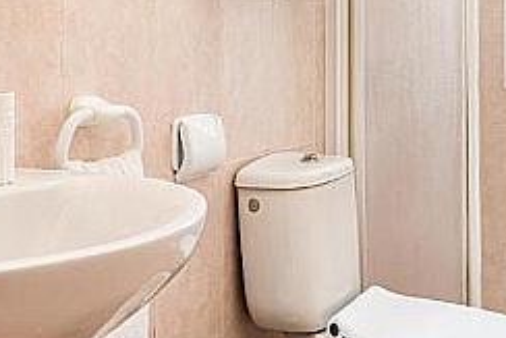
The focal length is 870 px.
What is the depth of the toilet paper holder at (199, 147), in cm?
179.6
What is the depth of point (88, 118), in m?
1.466
